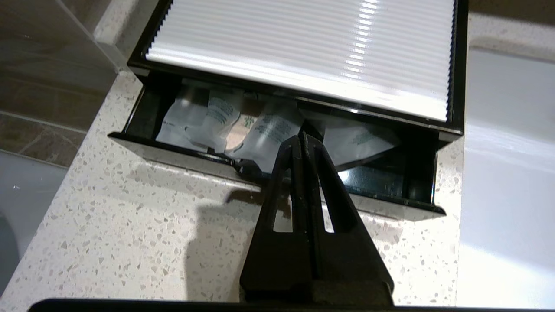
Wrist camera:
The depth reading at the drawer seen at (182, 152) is 18 cm.
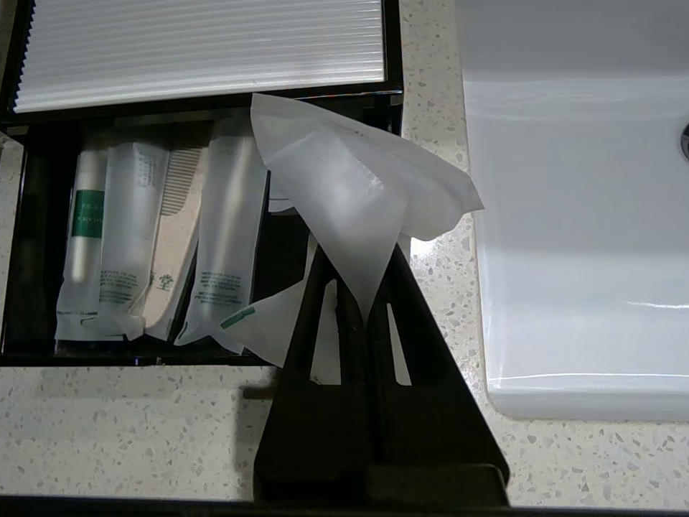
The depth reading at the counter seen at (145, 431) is 25 cm.
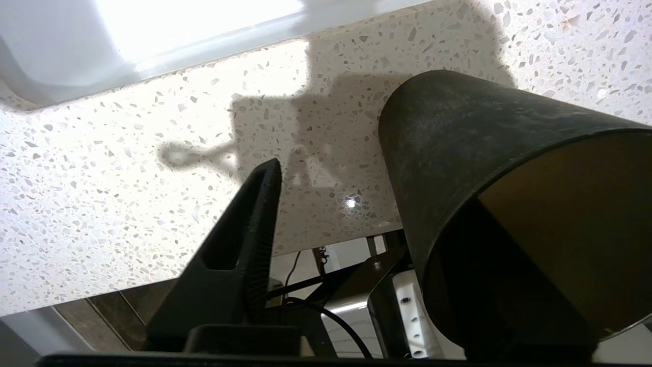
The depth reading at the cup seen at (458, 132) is 10 cm.
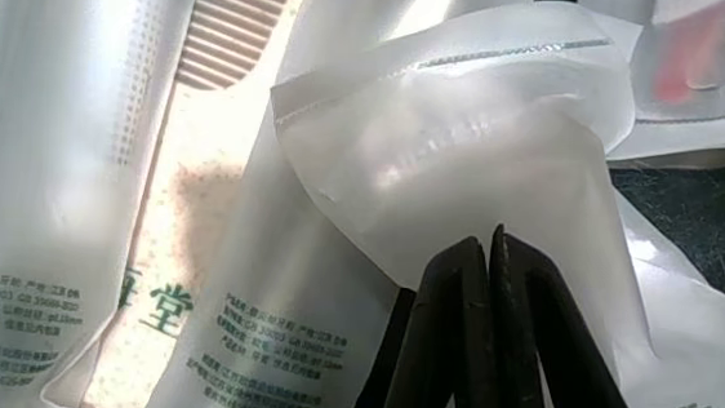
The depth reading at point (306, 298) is 14 cm.
